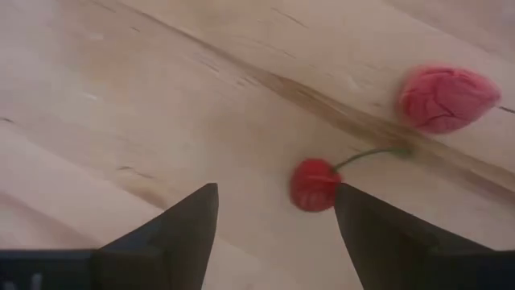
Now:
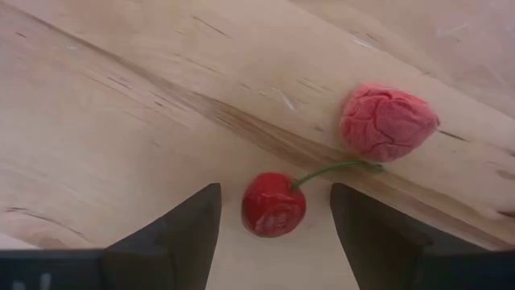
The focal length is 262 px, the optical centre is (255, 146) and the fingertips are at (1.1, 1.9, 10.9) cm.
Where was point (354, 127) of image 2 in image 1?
[414, 102]
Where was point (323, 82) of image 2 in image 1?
[387, 64]
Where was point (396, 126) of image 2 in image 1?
[456, 101]
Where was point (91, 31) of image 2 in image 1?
[190, 24]
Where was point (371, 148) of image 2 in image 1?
[428, 121]
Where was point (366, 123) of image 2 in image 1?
[427, 98]
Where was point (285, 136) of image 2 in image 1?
[347, 111]
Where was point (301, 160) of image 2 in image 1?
[359, 132]
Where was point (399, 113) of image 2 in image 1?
[460, 88]
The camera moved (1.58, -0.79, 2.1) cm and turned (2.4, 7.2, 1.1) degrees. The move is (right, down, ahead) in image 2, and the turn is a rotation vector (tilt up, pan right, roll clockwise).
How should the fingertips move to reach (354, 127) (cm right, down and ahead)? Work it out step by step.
Match in image 1: (414, 102)
Lens distortion: small, but the parallax is too slight for a reliable depth
Depth by eye ≈ 9.6 cm
Right of the camera = (x − centre x) × depth / focal length = (354 − 255) × 9.6 / 262 = 3.6 cm
Down from the camera = (y − centre y) × depth / focal length = (127 − 146) × 9.6 / 262 = -0.7 cm
Offset = (right, down, depth) − fingertips = (3.6, -0.7, 9.6) − (1.1, 1.9, 10.9) = (2.5, -2.6, -1.3) cm
If I closed now, would that point be between the fingertips? no
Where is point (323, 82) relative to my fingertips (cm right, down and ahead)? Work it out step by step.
Match in image 1: (387, 64)
Lens distortion: small
Corrected for the turn = (387, 64) rotated by (-2.4, -7.2, -1.1) degrees = (345, 78)
Disparity in x = 345 − 323 = 22 px
Pixels from centre = 345 − 255 = 90 px
Depth = (focal length × move right − pixels from centre × move ahead) / disparity = (262 × 1.58 − 90 × 2.1) / 22 = (413.96 − 189) / 22 = 224.96 / 22 = 10.2 cm
Right of the camera = (x − centre x) × depth / focal length = (323 − 255) × 10.2 / 262 = 2.6 cm
Down from the camera = (y − centre y) × depth / focal length = (82 − 146) × 10.2 / 262 = -2.5 cm
Offset = (right, down, depth) − fingertips = (2.6, -2.5, 10.2) − (1.1, 1.9, 10.9) = (1.5, -4.4, -0.7) cm
If I closed now, would that point be between the fingertips? no
